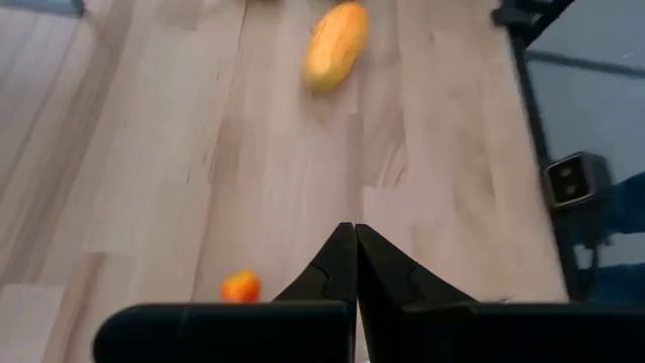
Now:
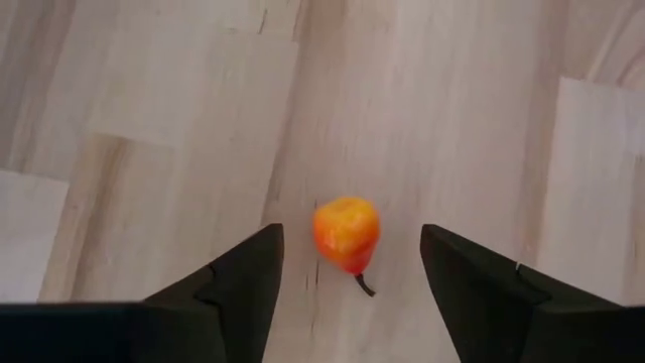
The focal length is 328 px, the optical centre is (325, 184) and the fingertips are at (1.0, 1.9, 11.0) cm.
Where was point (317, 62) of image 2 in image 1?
[222, 195]
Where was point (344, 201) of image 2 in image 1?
[239, 272]
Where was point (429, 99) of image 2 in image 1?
[289, 208]
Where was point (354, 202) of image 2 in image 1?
[244, 271]
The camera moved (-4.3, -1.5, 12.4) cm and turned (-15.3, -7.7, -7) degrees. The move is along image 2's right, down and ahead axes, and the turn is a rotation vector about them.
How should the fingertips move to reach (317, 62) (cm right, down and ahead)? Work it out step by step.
Match in image 1: (222, 195)
Lens distortion: small
Without the rotation = (222, 195) rotated by (15.3, 7.7, 7) degrees = (271, 97)
Disparity in x = 271 - 317 = -46 px
Pixels from centre = 271 - 325 = -54 px
Depth = (focal length · move right - pixels from centre · move ahead) / disparity = (328 · (-4.3) - (-54) · 12.4) / (-46) = (-1410.4 - (-669.6)) / (-46) = -740.8 / (-46) = 16.1 cm
Right of the camera = (x - centre x) · depth / focal length = (317 - 325) · 16.1 / 328 = -0.4 cm
Down from the camera = (y - centre y) · depth / focal length = (62 - 184) · 16.1 / 328 = -6.0 cm
From the fingertips = (right, down, depth) - fingertips = (-0.4, -6.0, 16.1) - (1.0, 1.9, 11.0) = (-1.4, -7.9, 5.1) cm
Between the fingers? no
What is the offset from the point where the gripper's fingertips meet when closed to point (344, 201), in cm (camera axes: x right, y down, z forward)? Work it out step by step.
Match in image 1: (239, 272)
Lens distortion: small
Without the rotation = (239, 272) rotated by (15.3, 7.7, 7) degrees = (283, 174)
Disparity in x = 283 - 344 = -61 px
Pixels from centre = 283 - 325 = -42 px
Depth = (focal length · move right - pixels from centre · move ahead) / disparity = (328 · (-4.3) - (-42) · 12.4) / (-61) = (-1410.4 - (-520.8)) / (-61) = -889.6 / (-61) = 14.6 cm
Right of the camera = (x - centre x) · depth / focal length = (344 - 325) · 14.6 / 328 = 0.8 cm
Down from the camera = (y - centre y) · depth / focal length = (201 - 184) · 14.6 / 328 = 0.8 cm
From the fingertips = (right, down, depth) - fingertips = (0.8, 0.8, 14.6) - (1.0, 1.9, 11.0) = (-0.2, -1.1, 3.6) cm
Between the fingers? no
